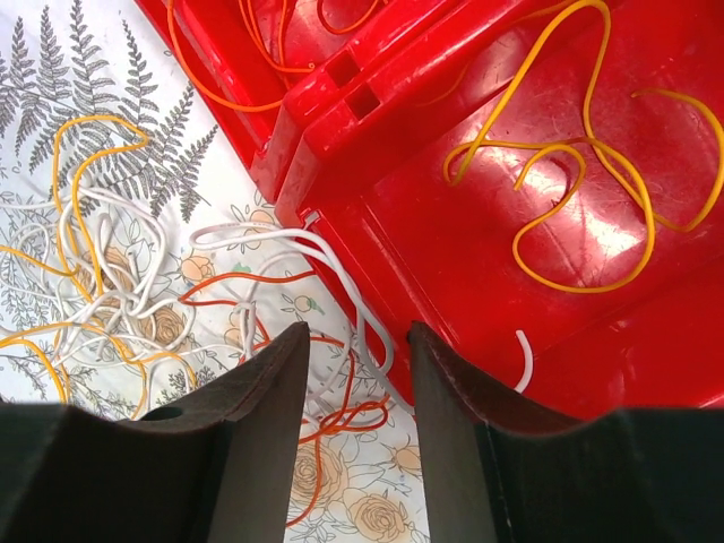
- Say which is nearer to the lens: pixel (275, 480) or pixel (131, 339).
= pixel (275, 480)
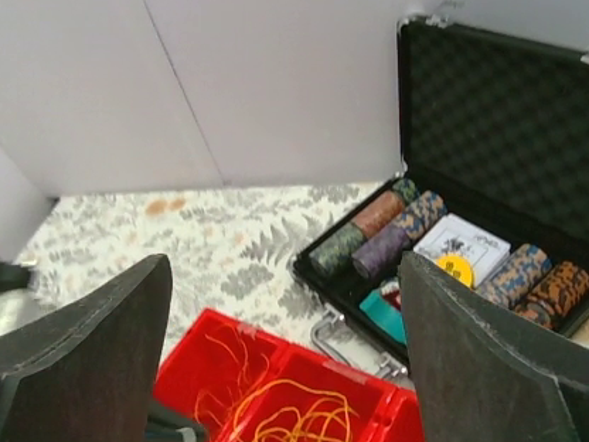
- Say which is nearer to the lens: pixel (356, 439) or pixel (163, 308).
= pixel (163, 308)
